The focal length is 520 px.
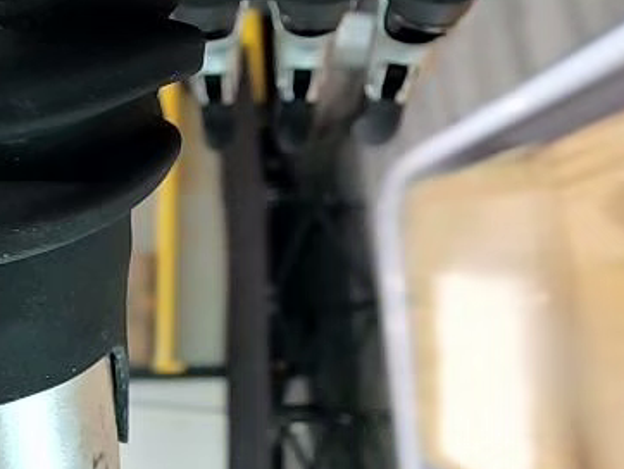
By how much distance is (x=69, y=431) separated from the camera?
63mm

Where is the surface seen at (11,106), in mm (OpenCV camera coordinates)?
(-27, -11, 42)

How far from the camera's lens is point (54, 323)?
0.190 ft

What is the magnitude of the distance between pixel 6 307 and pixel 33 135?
0.02 m

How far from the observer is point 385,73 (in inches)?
5.27

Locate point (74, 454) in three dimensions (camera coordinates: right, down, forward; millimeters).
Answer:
(-30, 28, 64)

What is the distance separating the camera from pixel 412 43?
127 mm

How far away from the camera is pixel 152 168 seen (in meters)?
0.06

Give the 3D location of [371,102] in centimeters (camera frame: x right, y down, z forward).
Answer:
(1.7, -3.9, 15.5)

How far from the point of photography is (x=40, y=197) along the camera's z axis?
4.8 centimetres

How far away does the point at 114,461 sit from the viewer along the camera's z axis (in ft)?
0.23

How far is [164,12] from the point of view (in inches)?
2.33

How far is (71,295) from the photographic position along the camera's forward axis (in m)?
0.06
